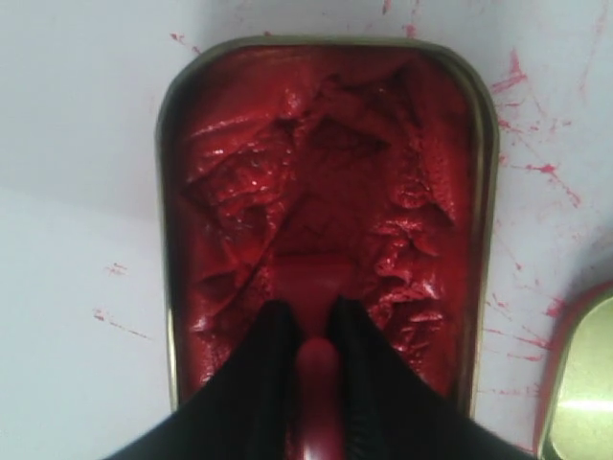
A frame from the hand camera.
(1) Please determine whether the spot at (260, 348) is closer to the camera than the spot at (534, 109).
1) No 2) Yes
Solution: 2
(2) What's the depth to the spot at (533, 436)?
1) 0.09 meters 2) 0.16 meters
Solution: 2
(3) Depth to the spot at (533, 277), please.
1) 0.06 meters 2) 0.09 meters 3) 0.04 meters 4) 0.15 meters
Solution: 4
